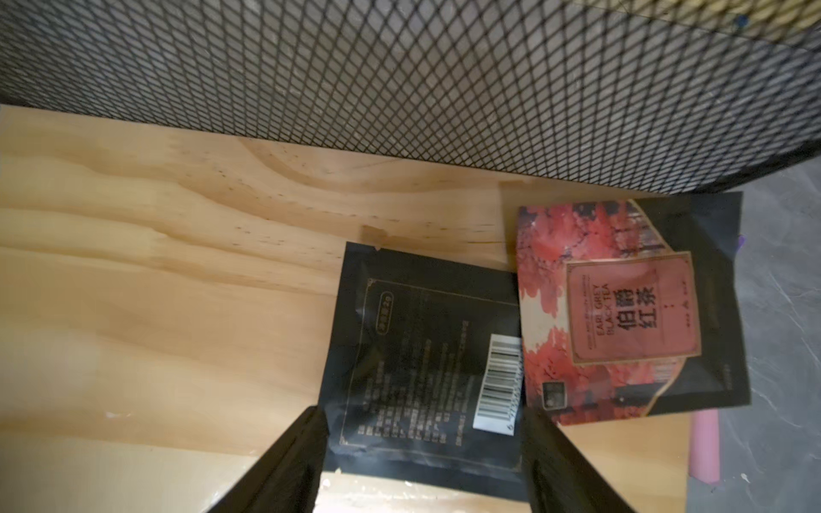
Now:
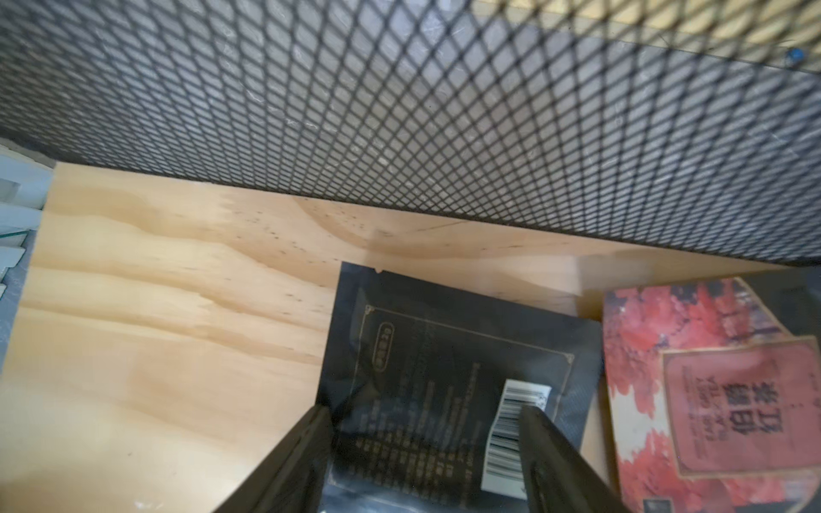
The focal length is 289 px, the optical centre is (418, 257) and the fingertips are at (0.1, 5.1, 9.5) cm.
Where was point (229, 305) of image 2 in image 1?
[182, 238]
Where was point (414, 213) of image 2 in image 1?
[353, 152]
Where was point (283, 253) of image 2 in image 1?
[231, 189]
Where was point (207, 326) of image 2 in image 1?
[162, 258]
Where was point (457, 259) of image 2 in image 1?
[392, 193]
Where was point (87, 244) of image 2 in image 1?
[38, 184]
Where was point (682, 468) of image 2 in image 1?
[576, 357]
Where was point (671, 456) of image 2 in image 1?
[568, 348]
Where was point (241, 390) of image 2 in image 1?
[203, 313]
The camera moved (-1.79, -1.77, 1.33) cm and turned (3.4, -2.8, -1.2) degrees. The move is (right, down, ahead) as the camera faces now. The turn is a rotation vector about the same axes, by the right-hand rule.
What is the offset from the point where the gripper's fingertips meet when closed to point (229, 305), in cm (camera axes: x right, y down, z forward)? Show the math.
Same point in image 1: (182, 238)
Lens distortion: small
Without the rotation = (182, 238) rotated by (-3.4, 2.8, 1.2) degrees = (205, 251)
Shift in y = 251 - 305 = -54 px
Pixels from centre = 251 - 257 = -6 px
Depth = (focal length × move down - pixels from centre × move ahead) / shift = (289 × (-1.77) - (-6) × 1.33) / (-54) = (-511.53 - (-7.98)) / (-54) = -503.55 / (-54) = 9.3 cm
Right of the camera = (x - centre x) × depth / focal length = (229 - 418) × 9.3 / 289 = -6.1 cm
Down from the camera = (y - centre y) × depth / focal length = (305 - 257) × 9.3 / 289 = 1.5 cm
From the fingertips = (right, down, depth) - fingertips = (-6.1, 1.5, 9.3) - (0.1, 5.1, 9.5) = (-6.2, -3.6, -0.2) cm
Between the fingers? no
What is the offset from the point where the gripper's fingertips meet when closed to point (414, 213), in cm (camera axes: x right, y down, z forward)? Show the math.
Same point in image 1: (353, 152)
Lens distortion: small
Without the rotation = (353, 152) rotated by (-3.4, 2.8, 1.2) degrees = (371, 171)
Shift in x = 371 - 414 = -43 px
Pixels from centre = 371 - 418 = -47 px
Depth = (focal length × move right - pixels from centre × move ahead) / shift = (289 × (-1.79) - (-47) × 1.33) / (-43) = (-517.31 - (-62.51)) / (-43) = -454.8 / (-43) = 10.6 cm
Right of the camera = (x - centre x) × depth / focal length = (414 - 418) × 10.6 / 289 = -0.1 cm
Down from the camera = (y - centre y) × depth / focal length = (213 - 257) × 10.6 / 289 = -1.6 cm
From the fingertips = (right, down, depth) - fingertips = (-0.1, -1.6, 10.6) - (0.1, 5.1, 9.5) = (-0.2, -6.7, 1.1) cm
Between the fingers? no
